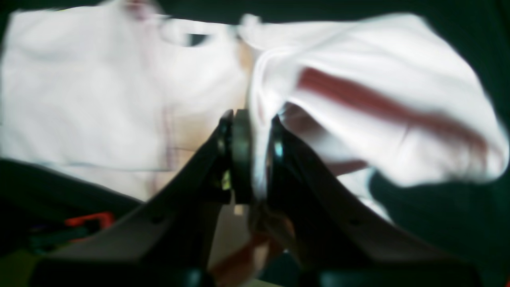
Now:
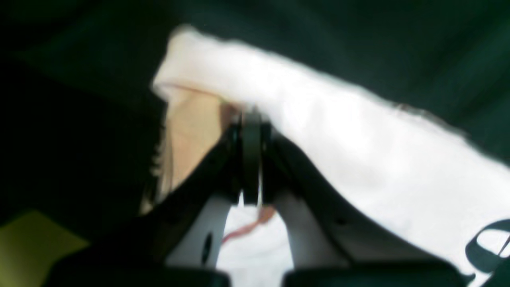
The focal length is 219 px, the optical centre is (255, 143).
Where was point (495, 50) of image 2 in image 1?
out of view
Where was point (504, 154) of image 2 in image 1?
[220, 13]
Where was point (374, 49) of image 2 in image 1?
out of view
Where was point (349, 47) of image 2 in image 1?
out of view
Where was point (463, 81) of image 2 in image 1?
out of view
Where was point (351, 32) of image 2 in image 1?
out of view
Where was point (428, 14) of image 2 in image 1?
out of view
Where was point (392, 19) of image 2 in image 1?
out of view
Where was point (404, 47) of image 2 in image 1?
out of view
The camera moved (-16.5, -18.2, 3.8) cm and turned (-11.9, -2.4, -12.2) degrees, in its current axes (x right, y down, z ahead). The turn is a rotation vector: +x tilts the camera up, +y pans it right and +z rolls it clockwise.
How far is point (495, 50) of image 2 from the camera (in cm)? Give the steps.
Same point in image 1: out of view, so can't triangulate
Depth by eye ≈ 13.6 cm
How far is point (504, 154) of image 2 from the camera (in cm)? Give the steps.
Same point in image 1: (220, 13)
Lens distortion: too large to triangulate
Depth by eye ≈ 14.7 cm
